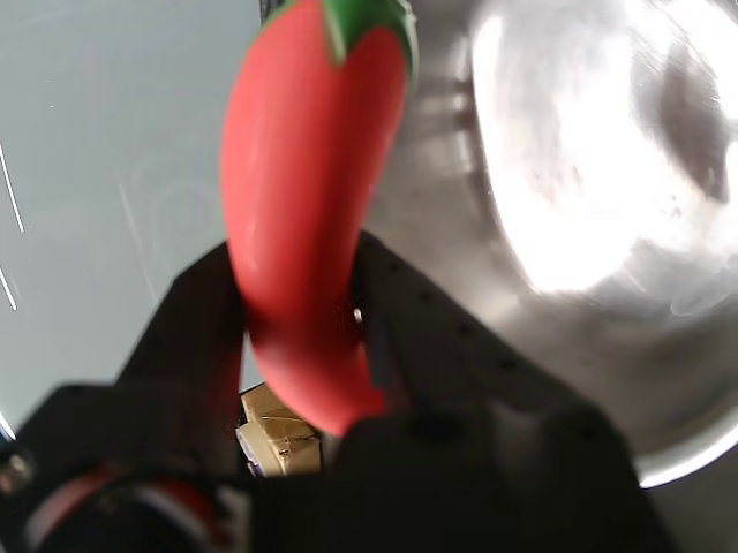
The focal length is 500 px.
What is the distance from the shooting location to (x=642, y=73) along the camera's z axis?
0.535 ft

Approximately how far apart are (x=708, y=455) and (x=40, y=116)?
431 mm

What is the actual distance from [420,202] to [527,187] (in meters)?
0.056

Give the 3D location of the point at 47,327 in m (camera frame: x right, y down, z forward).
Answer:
(-0.275, 0.043, 0.369)

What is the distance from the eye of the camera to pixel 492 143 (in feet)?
0.792

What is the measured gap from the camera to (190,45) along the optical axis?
0.350 m

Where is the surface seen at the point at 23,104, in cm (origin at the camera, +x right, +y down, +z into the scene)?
(-25.5, -13.5, 28.4)

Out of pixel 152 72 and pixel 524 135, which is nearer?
pixel 524 135

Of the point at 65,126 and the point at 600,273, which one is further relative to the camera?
the point at 65,126

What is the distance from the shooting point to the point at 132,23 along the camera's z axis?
311 mm

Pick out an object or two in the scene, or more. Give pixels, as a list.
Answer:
- chilli [302,219]

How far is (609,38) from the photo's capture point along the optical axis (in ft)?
0.552

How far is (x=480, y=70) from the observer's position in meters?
0.228

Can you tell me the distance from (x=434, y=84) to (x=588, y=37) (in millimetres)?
84

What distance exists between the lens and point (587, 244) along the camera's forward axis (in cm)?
21.9

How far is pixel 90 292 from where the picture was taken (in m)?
0.385

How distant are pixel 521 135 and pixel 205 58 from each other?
0.271m

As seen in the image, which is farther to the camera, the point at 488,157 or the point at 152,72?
the point at 152,72
